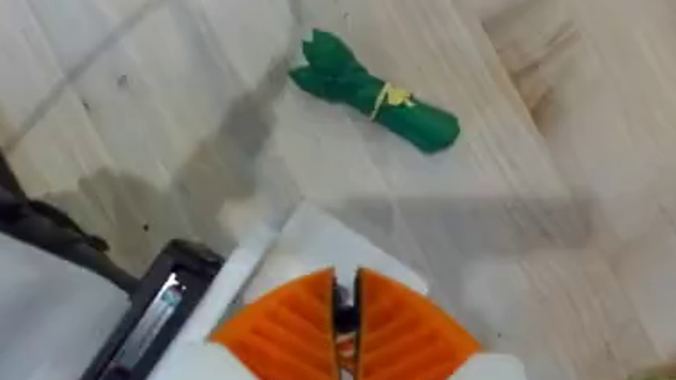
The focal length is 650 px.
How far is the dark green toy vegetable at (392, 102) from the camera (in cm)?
35.8
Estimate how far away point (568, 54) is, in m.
0.373
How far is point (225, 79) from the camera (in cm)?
38.7
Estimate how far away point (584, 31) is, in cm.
37.2
